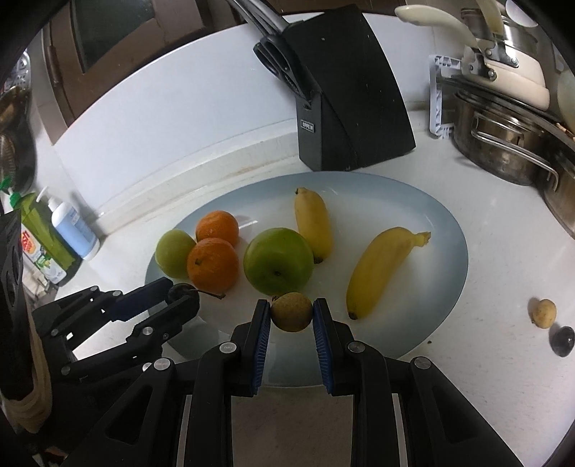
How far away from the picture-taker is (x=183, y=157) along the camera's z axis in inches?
12.73

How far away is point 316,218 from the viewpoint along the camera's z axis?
0.634 ft

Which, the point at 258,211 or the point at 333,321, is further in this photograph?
the point at 258,211

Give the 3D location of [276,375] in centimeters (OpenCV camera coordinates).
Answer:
(-0.9, 8.0, 12.3)

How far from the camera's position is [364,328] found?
0.14m

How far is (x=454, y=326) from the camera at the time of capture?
0.12m

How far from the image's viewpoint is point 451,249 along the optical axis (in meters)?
0.15

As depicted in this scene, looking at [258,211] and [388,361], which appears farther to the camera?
[258,211]

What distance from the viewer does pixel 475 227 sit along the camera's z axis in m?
0.17

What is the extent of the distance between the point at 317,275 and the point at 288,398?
0.10m

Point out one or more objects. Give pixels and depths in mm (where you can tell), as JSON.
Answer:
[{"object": "small yellowish fruit", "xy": [543, 313]}, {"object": "white countertop", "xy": [503, 259]}, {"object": "black knife block", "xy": [352, 93], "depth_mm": 205}, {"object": "big green apple", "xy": [279, 266], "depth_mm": 149}, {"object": "larger banana", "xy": [381, 269], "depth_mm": 146}, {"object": "steel pots", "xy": [503, 151]}]

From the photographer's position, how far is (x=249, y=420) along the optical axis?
116 mm

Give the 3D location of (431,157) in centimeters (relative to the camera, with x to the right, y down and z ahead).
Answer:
(22.2, -14.2, 27.7)

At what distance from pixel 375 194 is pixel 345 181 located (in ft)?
0.12

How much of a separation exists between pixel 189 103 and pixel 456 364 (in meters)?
0.44

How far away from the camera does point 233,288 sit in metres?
0.19

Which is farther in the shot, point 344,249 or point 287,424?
point 344,249

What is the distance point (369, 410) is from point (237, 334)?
2.48 inches
